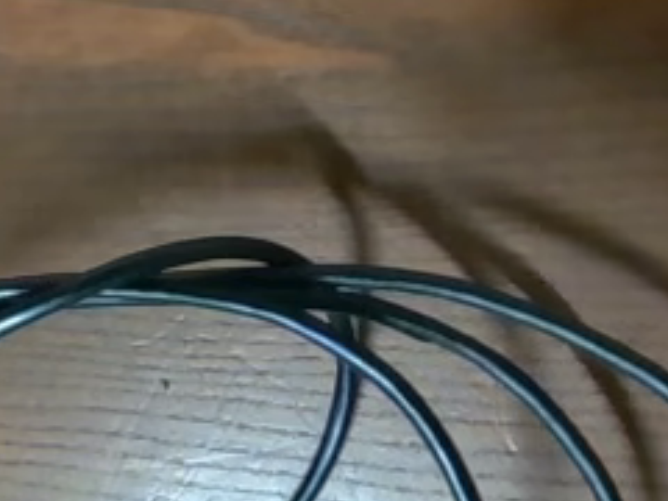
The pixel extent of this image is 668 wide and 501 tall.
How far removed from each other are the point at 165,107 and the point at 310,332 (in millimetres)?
69

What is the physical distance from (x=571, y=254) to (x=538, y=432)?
0.038m

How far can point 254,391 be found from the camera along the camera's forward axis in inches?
8.23

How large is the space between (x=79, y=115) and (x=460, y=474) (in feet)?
0.393

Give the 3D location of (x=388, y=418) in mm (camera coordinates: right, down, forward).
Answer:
(11, 38, 204)

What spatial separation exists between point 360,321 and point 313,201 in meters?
0.029

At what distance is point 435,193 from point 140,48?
7.5 centimetres

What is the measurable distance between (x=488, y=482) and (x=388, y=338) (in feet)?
0.125

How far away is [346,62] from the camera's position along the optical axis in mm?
203

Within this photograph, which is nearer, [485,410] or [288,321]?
[288,321]

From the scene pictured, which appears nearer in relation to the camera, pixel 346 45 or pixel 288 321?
pixel 288 321

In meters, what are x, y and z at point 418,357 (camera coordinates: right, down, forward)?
(0.018, 0.024, 0.202)

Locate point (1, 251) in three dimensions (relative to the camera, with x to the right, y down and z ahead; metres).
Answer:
(-0.084, 0.000, 0.218)

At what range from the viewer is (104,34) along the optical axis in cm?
21.2

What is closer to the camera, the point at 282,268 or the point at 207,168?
the point at 282,268

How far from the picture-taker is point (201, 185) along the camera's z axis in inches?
8.24

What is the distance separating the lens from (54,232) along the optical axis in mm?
216

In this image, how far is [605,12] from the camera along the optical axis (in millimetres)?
194

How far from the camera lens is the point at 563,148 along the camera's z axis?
196 mm

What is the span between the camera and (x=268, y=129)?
0.676 ft

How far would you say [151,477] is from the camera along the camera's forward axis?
0.214 metres
